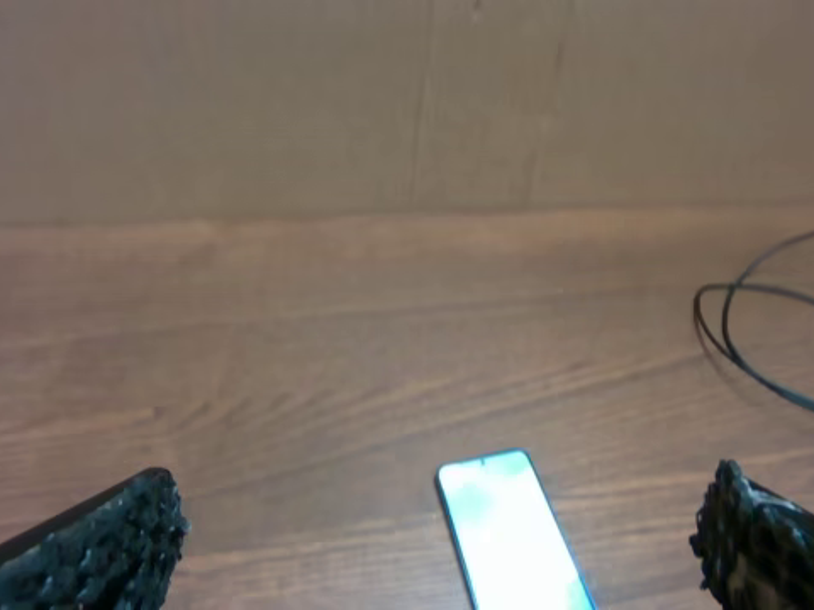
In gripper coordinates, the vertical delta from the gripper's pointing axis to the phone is 24.6 cm down.
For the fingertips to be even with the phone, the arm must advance 18.2 cm.
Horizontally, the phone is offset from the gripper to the right.
